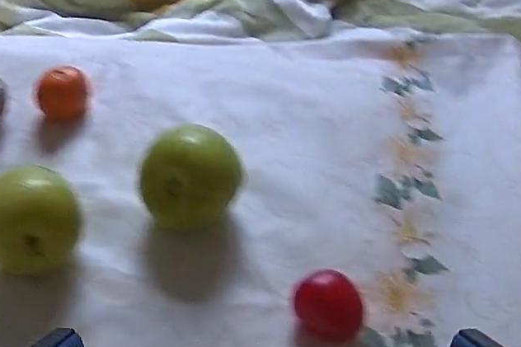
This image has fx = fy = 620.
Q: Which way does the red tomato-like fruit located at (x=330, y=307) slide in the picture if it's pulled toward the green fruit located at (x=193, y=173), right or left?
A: left
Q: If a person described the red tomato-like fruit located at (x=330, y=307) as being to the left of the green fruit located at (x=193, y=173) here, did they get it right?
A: no
